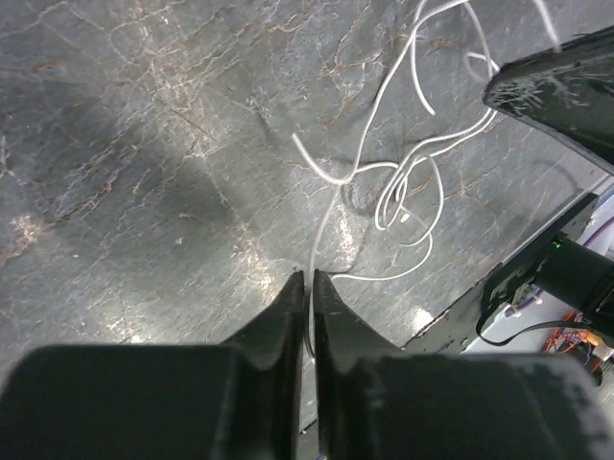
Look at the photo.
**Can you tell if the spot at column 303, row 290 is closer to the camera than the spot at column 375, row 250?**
Yes.

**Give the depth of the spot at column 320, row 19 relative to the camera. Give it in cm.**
13.1 centimetres.

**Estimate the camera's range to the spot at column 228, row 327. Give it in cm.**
18.2 centimetres.

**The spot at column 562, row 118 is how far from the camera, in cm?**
14.4 centimetres.

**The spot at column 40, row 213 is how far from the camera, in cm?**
10.9 centimetres.

